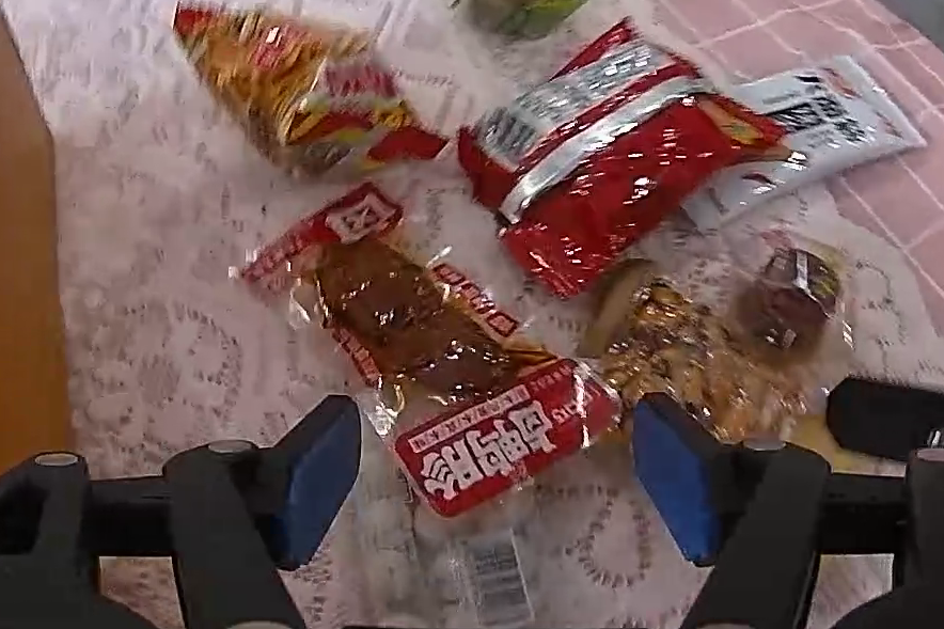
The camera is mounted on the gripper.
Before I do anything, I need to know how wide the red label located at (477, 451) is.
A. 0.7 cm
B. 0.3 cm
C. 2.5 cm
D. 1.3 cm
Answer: C
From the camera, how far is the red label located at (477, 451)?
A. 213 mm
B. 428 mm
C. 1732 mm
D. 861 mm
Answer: A
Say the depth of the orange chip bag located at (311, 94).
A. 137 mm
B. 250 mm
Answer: B
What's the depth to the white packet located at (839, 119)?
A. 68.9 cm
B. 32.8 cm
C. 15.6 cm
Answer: B
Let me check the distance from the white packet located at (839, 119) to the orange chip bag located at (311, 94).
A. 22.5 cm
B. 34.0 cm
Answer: A
